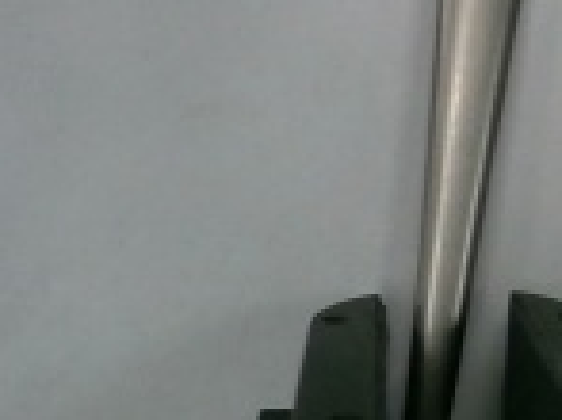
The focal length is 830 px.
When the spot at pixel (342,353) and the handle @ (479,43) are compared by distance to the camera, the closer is the spot at pixel (342,353).
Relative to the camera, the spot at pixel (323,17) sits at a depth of 11 centimetres.
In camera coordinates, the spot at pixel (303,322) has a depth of 11 centimetres.
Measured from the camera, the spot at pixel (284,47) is 11 centimetres away.
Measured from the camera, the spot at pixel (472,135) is 11 centimetres away.
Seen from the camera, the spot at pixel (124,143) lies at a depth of 11 centimetres.
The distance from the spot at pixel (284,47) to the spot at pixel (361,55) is 1 centimetre.
